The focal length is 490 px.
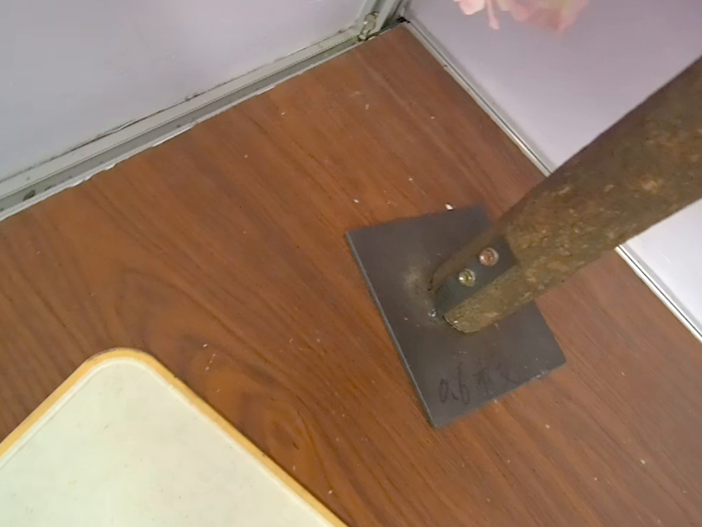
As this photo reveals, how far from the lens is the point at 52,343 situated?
0.799 feet

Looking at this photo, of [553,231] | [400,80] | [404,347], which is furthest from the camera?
[400,80]

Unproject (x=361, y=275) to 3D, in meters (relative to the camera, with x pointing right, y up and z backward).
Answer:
(0.006, -0.009, -0.349)

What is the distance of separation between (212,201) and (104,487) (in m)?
0.17

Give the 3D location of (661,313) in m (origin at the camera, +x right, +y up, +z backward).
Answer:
(0.292, -0.045, -0.492)

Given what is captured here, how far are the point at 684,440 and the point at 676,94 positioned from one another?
0.32 meters

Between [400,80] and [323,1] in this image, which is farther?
[400,80]

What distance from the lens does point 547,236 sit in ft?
0.90

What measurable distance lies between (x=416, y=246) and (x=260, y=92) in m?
0.17

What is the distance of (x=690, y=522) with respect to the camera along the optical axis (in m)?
0.39

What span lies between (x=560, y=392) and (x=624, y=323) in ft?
0.39

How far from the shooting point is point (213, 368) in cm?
27.4

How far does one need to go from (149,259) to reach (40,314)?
0.211 ft

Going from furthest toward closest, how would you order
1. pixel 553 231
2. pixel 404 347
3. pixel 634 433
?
pixel 634 433, pixel 404 347, pixel 553 231

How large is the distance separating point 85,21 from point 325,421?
0.826ft

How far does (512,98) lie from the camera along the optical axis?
19.94 inches

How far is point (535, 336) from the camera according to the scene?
0.39 m

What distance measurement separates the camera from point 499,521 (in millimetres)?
311

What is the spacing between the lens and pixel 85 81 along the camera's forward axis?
292 millimetres

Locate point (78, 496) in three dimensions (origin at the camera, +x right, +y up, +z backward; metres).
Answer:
(-0.127, -0.102, -0.218)

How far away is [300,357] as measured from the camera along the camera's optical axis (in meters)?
0.30

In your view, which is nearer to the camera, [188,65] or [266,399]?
[266,399]
